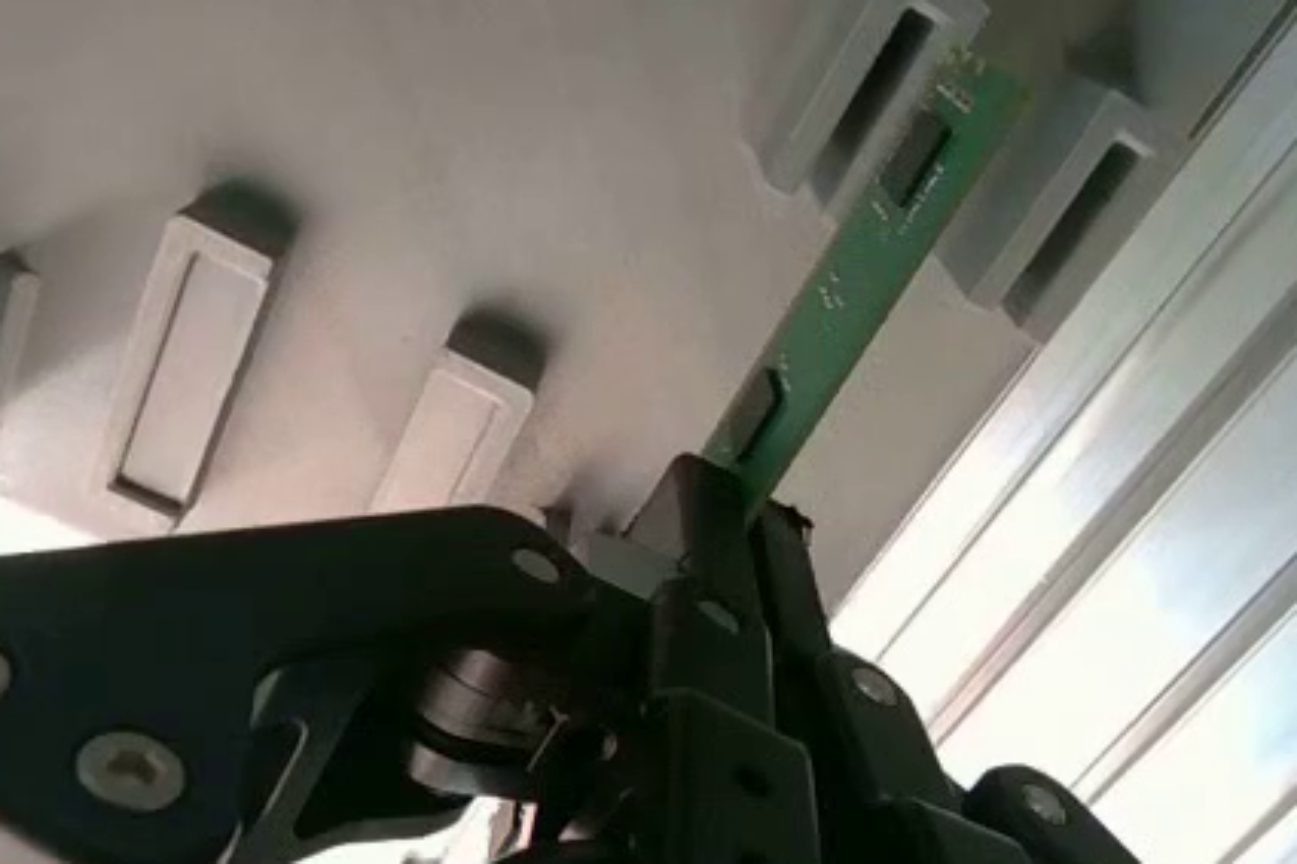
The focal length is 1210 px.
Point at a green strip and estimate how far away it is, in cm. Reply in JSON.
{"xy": [883, 239], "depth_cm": 15.7}
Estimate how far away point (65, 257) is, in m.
0.207
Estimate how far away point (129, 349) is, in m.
0.204
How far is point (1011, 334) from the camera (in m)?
0.211
